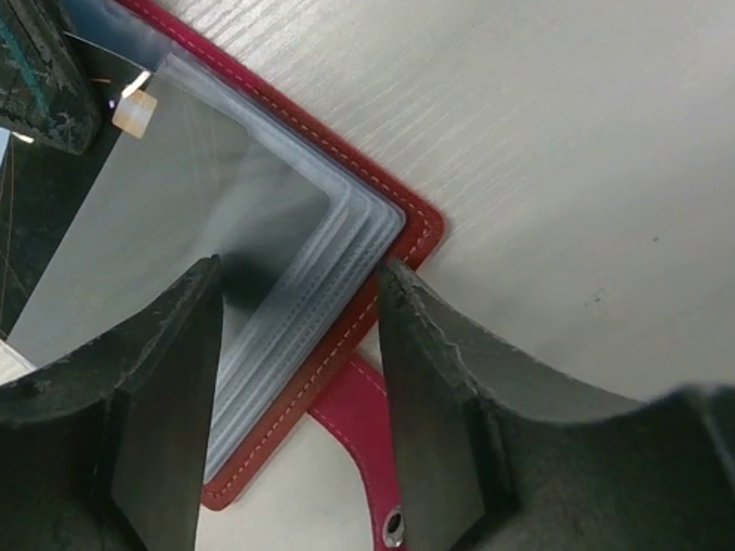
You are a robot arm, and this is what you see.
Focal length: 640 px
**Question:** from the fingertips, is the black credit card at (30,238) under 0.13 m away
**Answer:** yes

